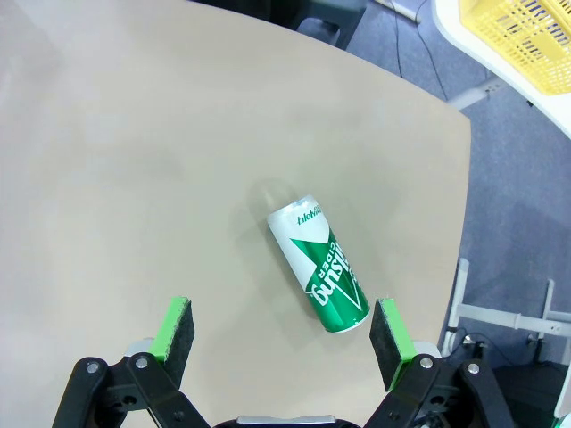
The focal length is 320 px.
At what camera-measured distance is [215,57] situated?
33.3 centimetres

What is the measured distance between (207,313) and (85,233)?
152 mm

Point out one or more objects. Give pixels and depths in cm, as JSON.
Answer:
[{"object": "yellow basket", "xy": [517, 35], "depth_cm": 39.5}]

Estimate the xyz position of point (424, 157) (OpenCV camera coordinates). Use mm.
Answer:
(182, -86, 395)

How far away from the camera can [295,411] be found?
326 millimetres

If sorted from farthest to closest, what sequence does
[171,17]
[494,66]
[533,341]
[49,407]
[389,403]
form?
[533,341] > [494,66] > [171,17] > [49,407] > [389,403]

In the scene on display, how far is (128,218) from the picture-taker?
298mm

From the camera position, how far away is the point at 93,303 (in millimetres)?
281

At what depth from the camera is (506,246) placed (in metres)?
1.553

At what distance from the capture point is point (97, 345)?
0.277m

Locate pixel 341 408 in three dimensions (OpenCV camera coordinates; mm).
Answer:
(66, 225, 340)

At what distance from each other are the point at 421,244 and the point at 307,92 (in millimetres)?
235

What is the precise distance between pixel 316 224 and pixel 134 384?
0.750 feet

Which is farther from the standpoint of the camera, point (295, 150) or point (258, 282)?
point (295, 150)

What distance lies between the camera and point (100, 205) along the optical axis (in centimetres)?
29.1

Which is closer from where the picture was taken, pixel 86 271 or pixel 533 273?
pixel 86 271

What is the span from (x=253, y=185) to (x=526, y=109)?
92.48 inches

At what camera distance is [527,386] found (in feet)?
3.912
